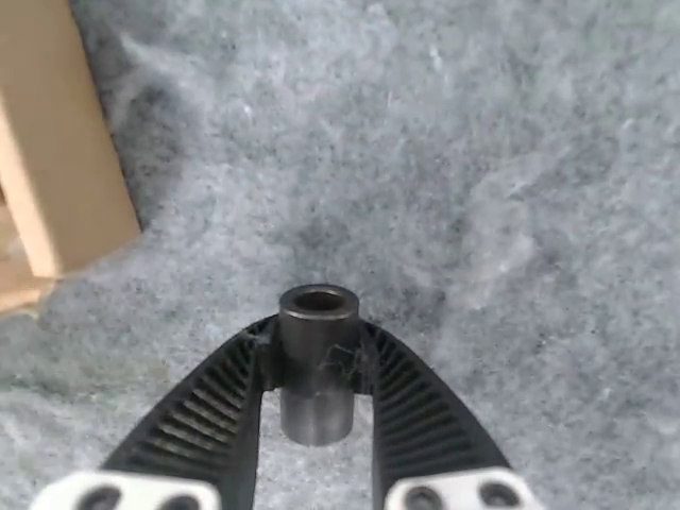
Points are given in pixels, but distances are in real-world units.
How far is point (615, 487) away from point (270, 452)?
9.9 cm

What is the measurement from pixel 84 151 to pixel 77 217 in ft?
0.06

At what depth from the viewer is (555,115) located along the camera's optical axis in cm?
11.9

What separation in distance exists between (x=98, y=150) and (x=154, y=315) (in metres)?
0.05

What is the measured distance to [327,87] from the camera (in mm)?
121

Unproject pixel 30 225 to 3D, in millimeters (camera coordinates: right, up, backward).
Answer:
(-62, 6, -93)

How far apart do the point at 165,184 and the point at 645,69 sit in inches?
4.89

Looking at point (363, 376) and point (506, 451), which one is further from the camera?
point (506, 451)

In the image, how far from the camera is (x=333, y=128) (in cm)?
12.3

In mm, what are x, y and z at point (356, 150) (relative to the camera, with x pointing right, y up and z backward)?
(2, 27, -124)

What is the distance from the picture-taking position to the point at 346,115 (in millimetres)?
122

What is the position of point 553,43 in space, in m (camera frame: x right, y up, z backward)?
(0.049, 0.051, -0.116)

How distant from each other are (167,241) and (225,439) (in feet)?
0.21

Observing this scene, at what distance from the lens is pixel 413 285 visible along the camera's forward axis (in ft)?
0.42

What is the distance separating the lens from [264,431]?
139mm

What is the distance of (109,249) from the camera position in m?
0.11

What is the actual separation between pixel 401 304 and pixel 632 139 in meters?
0.07

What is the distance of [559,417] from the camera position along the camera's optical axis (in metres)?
0.13

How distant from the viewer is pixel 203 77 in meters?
0.12

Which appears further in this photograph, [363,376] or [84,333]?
[84,333]

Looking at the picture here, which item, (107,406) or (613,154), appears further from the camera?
(107,406)
